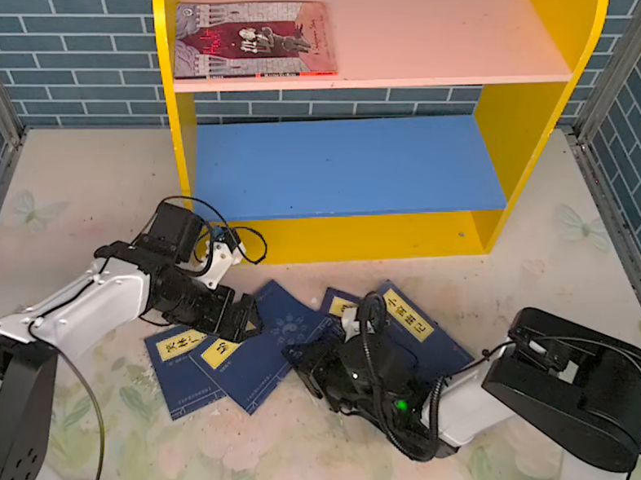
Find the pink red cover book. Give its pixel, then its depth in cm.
(217, 38), 76.4 cm
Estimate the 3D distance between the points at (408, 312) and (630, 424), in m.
0.476
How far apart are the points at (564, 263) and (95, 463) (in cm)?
82.5
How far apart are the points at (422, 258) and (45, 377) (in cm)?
72.5
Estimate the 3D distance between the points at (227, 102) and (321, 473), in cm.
72.6
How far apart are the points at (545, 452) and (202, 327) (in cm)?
50.7
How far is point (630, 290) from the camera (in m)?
1.015
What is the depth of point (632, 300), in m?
1.000
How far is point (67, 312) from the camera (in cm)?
53.8
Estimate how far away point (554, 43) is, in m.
0.783
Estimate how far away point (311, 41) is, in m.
0.763
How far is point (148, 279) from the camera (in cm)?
64.6
